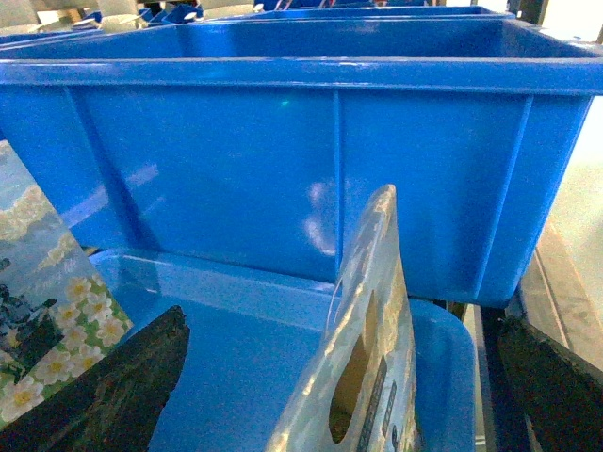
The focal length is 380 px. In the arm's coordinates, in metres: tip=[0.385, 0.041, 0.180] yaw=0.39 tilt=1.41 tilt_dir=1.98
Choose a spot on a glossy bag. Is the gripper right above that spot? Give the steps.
Glossy bag: pixel (363, 339)
Where the gripper would land: (341, 319)
Gap right in the picture ≈ 0.005 m
Gap up in the picture ≈ -0.001 m
Picture right, in the arm's axes = (cos(yaw), sin(yaw)) = (cos(0.39), sin(0.39)) = (0.925, 0.380)
Picture up, in the arm's axes = (-sin(yaw), cos(yaw)) = (-0.380, 0.925)
Move = gap right * picture right + gap up * picture up = 0.005 * (0.925, 0.380) + (-0.001) * (-0.380, 0.925) = (0.005, 0.001) m
Goal = tip + move = (0.385, 0.041) + (0.005, 0.001) = (0.390, 0.042) m
Length of the move = sqrt(0.005^2 + 0.001^2) = 0.005 m
Lined up (within 0.02 m)? 0.005 < 0.02, so yes
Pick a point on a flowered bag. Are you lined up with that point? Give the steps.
Flowered bag: pixel (52, 312)
Where the gripper would land: (341, 319)
Gap right in the picture ≈ -0.192 m
Gap up in the picture ≈ 0.092 m
Picture right, in the arm's axes = (cos(yaw), sin(yaw)) = (cos(0.39), sin(0.39)) = (0.925, 0.380)
Picture up, in the arm's axes = (-sin(yaw), cos(yaw)) = (-0.380, 0.925)
Move = gap right * picture right + gap up * picture up = -0.192 * (0.925, 0.380) + 0.092 * (-0.380, 0.925) = (-0.213, 0.012) m
Goal = tip + move = (0.385, 0.041) + (-0.213, 0.012) = (0.172, 0.053) m
Length of the move = sqrt((-0.213)^2 + 0.012^2) = 0.213 m
Lined up (within 0.02 m)? 0.213 >= 0.02, so no
